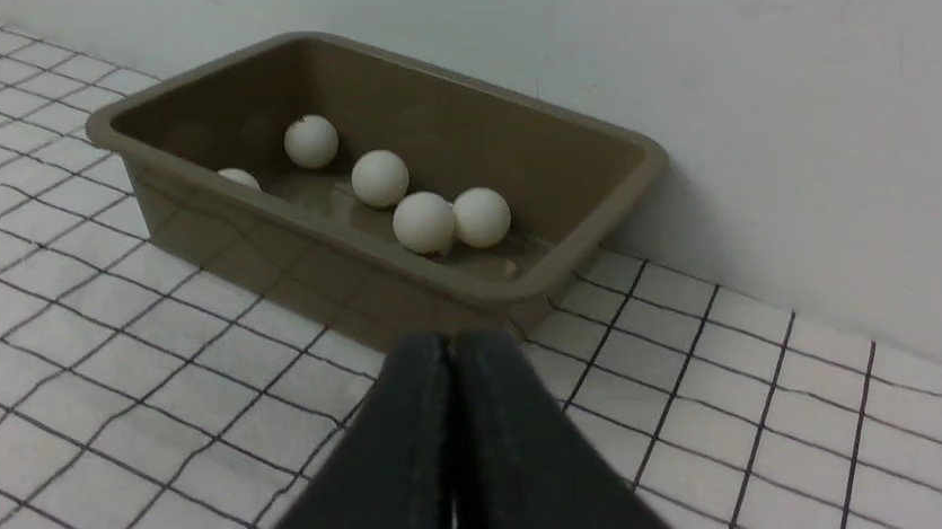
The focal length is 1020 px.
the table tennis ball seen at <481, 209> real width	0.036 m
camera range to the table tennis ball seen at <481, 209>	0.667 m
